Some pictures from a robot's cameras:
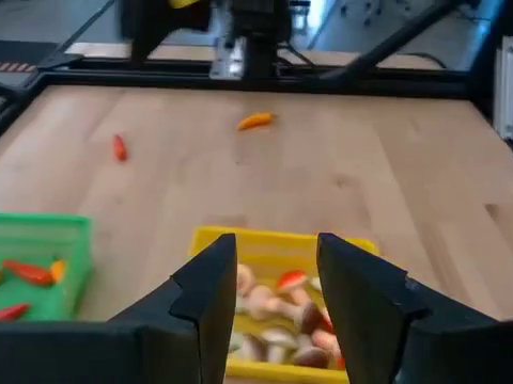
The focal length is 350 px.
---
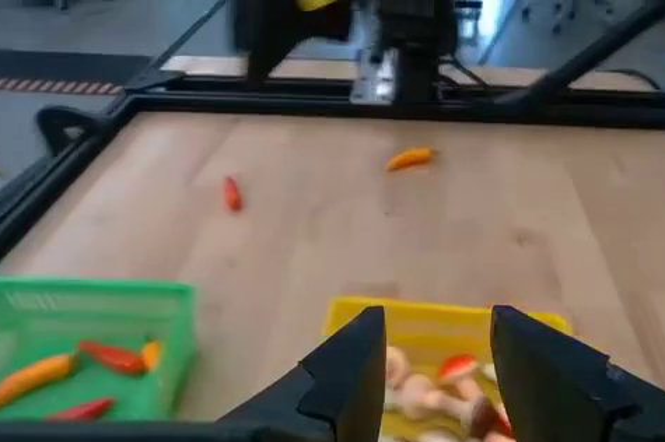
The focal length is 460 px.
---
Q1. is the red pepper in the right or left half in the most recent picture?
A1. left

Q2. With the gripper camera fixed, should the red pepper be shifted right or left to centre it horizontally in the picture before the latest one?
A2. right

